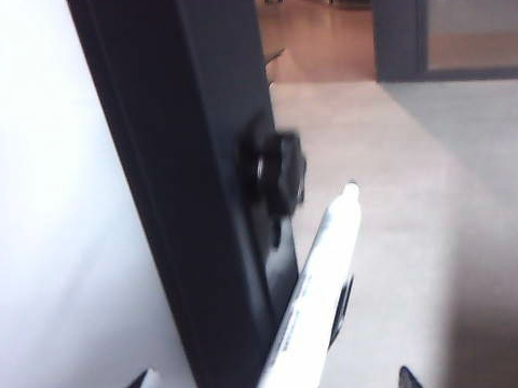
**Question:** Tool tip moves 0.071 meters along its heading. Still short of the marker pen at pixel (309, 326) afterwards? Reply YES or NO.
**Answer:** NO

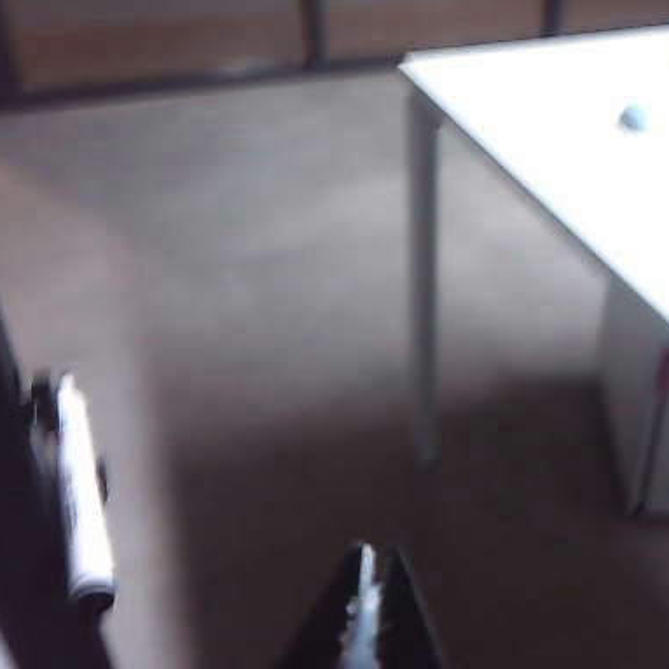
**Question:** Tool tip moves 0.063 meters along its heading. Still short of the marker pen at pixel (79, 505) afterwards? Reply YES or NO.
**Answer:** YES

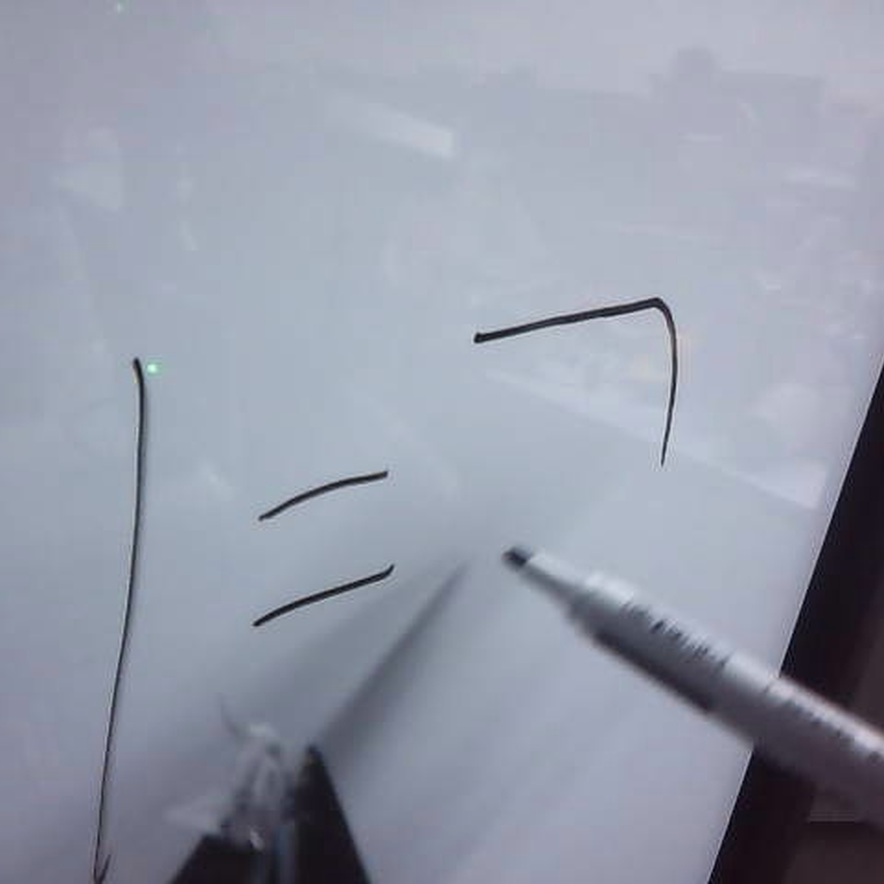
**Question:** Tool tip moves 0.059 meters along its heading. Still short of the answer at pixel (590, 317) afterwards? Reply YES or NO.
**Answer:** YES

